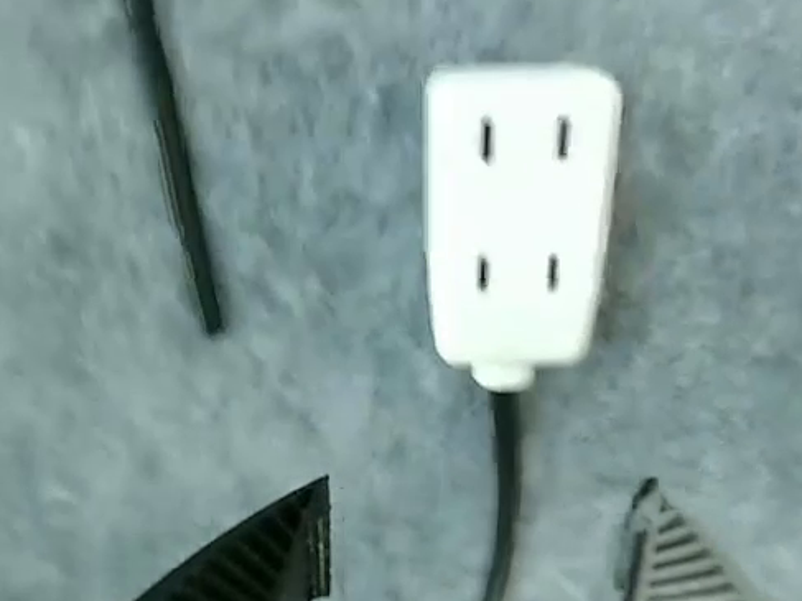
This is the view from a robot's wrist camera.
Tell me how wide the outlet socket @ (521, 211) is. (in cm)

about 3.0 centimeters

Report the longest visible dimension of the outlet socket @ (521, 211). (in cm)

about 5.7 centimeters

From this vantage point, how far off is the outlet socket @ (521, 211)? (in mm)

about 122 millimeters

